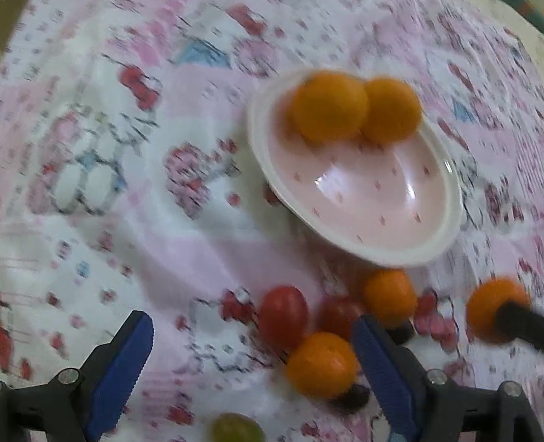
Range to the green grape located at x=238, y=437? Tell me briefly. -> In camera coordinates, the green grape located at x=238, y=437 has a depth of 0.127 metres.
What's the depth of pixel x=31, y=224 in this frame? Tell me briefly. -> From the viewpoint of this photo, pixel x=31, y=224 is 0.142 metres away.
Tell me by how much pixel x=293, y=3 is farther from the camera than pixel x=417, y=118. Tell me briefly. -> The distance from the camera to pixel x=293, y=3 exceeds that to pixel x=417, y=118 by 0.078 metres.
